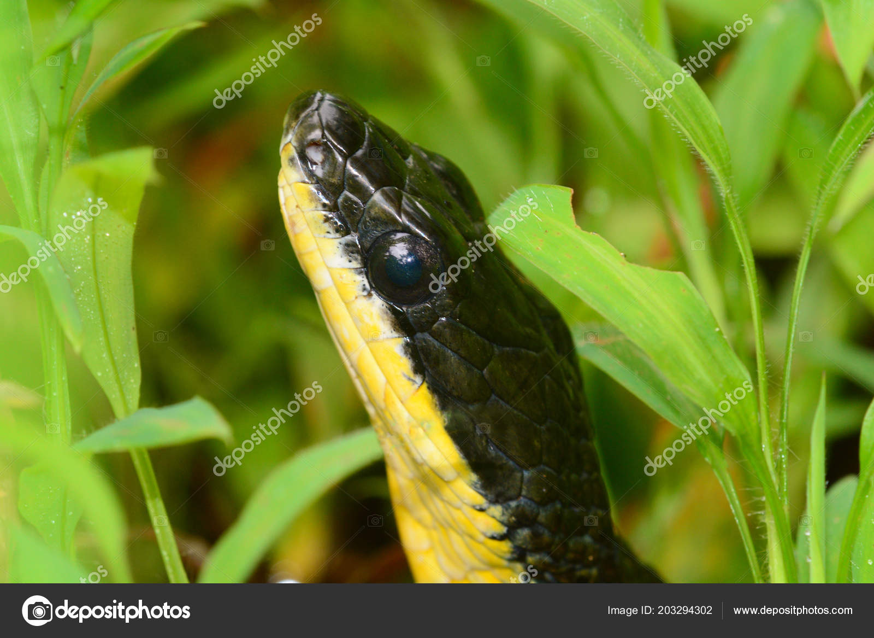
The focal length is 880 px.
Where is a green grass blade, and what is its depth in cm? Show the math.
Pixel: (106, 263)
Opposite edges: (100, 156), (119, 416)
Size in pixels = √((119 − 100)² + (416 − 156)²) = 261 px
True size ≈ 2.4 cm
Depth = focal length × true size / size in pixels = 880 × 2.4 / 261 = 8.1 cm
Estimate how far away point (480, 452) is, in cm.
8.4
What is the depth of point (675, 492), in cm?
11.5
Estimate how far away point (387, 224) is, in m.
0.083
